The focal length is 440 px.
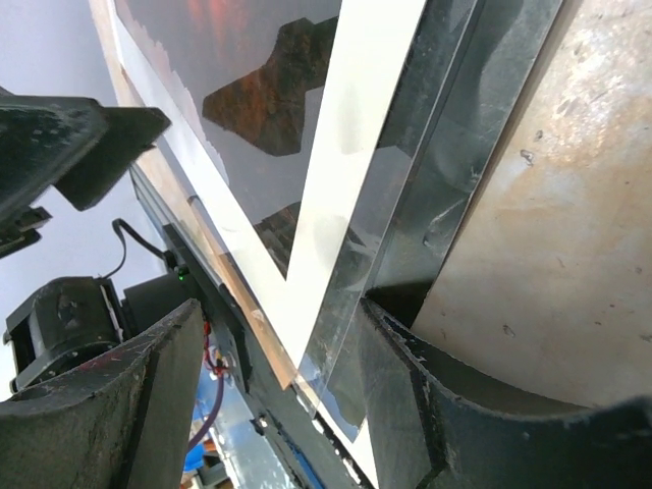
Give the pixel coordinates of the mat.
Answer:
[359,132]

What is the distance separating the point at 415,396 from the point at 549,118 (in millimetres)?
54

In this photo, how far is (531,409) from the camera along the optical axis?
6.6 centimetres

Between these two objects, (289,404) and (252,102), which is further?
(289,404)

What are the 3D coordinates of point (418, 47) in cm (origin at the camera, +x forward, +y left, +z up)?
(8.9, -1.8, 3.9)

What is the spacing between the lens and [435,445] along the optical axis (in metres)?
0.073

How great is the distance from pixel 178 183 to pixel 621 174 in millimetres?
322

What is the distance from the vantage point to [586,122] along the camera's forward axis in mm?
70

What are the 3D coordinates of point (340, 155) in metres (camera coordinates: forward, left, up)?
(0.127, -0.004, 0.026)

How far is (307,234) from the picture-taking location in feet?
0.544

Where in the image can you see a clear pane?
(430,194)

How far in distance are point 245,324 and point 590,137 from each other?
0.905 feet

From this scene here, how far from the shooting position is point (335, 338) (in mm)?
177

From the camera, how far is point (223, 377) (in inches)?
18.25

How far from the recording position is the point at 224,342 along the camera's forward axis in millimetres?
365

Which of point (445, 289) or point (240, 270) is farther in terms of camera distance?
point (240, 270)

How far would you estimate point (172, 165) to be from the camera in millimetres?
336

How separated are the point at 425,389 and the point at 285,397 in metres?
0.213

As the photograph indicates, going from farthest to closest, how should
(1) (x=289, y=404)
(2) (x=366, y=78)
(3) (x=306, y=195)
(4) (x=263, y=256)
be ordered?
(1) (x=289, y=404) → (4) (x=263, y=256) → (3) (x=306, y=195) → (2) (x=366, y=78)
